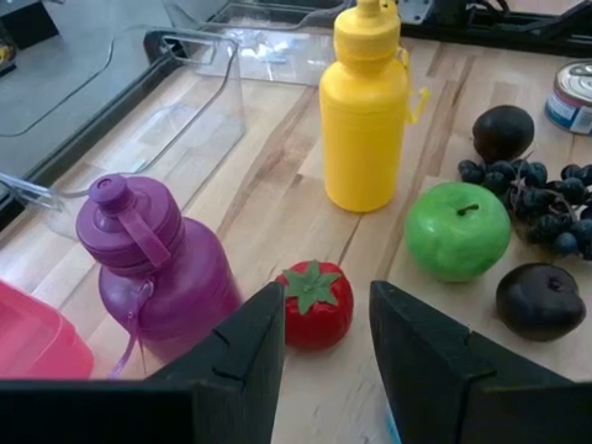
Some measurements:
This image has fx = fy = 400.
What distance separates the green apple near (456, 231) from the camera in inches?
about 11.8 inches
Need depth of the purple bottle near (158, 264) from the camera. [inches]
about 7.0 inches
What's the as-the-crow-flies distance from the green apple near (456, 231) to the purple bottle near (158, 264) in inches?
about 8.6 inches
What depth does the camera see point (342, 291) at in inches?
about 11.4 inches
